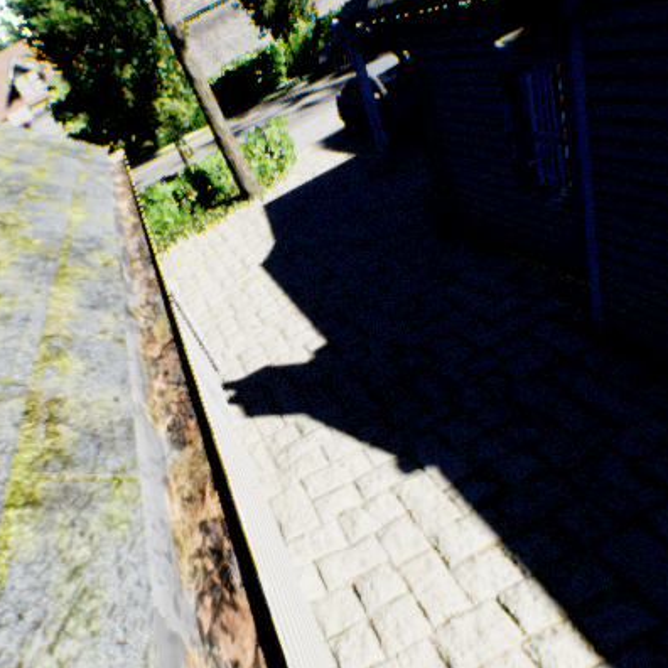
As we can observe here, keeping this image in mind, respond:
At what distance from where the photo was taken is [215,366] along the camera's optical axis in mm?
8690

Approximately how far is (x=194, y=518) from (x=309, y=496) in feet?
15.0

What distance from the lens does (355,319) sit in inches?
337

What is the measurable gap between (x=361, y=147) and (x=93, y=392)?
15.7m

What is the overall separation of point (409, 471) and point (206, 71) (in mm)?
34313

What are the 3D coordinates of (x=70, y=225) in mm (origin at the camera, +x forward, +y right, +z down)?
(3416, -1687, -677)

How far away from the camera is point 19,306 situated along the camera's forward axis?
6.70 ft

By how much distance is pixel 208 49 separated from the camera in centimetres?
3382

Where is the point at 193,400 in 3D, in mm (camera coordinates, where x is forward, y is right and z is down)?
(1875, -506, 244)

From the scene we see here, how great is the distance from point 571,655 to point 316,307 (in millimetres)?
6549

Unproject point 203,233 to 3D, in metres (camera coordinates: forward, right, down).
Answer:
(15.25, -3.69, -2.71)

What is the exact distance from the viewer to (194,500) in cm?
147

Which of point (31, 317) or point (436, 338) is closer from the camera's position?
point (31, 317)

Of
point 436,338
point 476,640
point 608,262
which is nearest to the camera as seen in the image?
point 476,640

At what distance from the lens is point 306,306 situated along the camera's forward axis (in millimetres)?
9525

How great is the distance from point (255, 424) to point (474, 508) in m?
3.30

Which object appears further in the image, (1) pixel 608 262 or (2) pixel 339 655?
(1) pixel 608 262

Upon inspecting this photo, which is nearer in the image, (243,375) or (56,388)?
(56,388)

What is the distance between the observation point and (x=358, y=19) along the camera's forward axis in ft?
40.5

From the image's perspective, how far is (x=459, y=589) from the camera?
4355 mm

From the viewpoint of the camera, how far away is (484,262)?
8577mm

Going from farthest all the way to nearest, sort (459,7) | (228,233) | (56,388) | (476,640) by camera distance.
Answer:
(228,233)
(459,7)
(476,640)
(56,388)

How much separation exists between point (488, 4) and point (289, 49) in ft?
94.9
